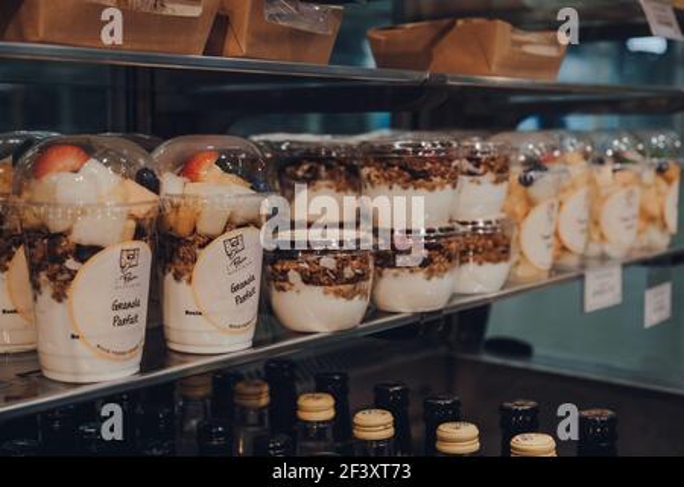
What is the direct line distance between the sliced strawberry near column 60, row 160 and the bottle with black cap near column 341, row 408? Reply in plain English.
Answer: Measured point to point, the sliced strawberry near column 60, row 160 and the bottle with black cap near column 341, row 408 are 39 centimetres apart.
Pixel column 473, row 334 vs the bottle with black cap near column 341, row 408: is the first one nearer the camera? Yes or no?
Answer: no
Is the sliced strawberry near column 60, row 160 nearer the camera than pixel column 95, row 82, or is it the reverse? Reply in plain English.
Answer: Of pixel column 95, row 82 and the sliced strawberry near column 60, row 160, the one nearer the lens is the sliced strawberry near column 60, row 160.
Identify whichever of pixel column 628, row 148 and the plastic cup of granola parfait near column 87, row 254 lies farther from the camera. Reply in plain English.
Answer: In this photo, of pixel column 628, row 148 and the plastic cup of granola parfait near column 87, row 254, the more distant one is pixel column 628, row 148.
